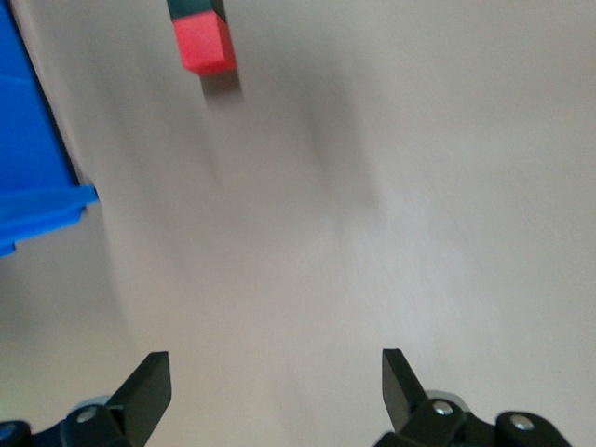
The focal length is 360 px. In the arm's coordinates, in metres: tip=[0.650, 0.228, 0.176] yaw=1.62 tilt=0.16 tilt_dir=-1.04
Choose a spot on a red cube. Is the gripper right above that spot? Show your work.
Red cube: pixel (205, 45)
Going straight down, the gripper lands at: (313, 254)
Offset right in the picture: about -0.076 m
Offset up in the picture: about 0.172 m
Picture right, in the arm's axes = (cos(yaw), sin(yaw)) = (cos(1.62), sin(1.62)) = (-0.049, 0.999)
Picture up, in the arm's axes = (-sin(yaw), cos(yaw)) = (-0.999, -0.049)
Move = offset right * picture right + offset up * picture up = -0.076 * (-0.049, 0.999) + 0.172 * (-0.999, -0.049) = (-0.168, -0.084) m
Goal = tip + move = (0.650, 0.228) + (-0.168, -0.084) = (0.482, 0.144) m
Length of the move = sqrt((-0.168)^2 + (-0.084)^2) = 0.188 m
Lined up (within 0.02 m)? 0.188 >= 0.02, so no
